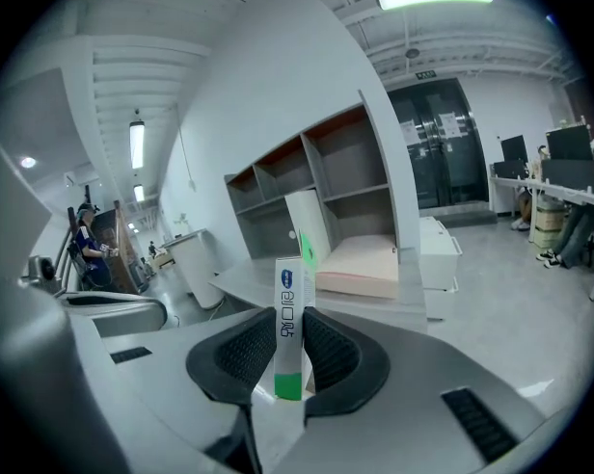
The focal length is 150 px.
Please tell me the depth of the slim white-and-green carton at pixel (x=288, y=310) as seen from the camera. No need to be exact.
10 cm.
Which would the camera see as farther away: the spot at pixel (x=256, y=250) or the spot at pixel (x=363, y=270)?
The spot at pixel (x=256, y=250).
Tell me the distance between the spot at pixel (x=257, y=112) and the slim white-and-green carton at pixel (x=288, y=310). No need to be exact.
97 cm.
Which of these two is further from the camera: the spot at pixel (x=257, y=112), the spot at pixel (x=226, y=180)?
The spot at pixel (x=226, y=180).
distance from camera to the spot at pixel (x=280, y=165)? No need to be exact.
73 cm.
Which is more close to camera, the spot at pixel (x=411, y=293) or the spot at pixel (x=331, y=338)?
The spot at pixel (x=331, y=338).
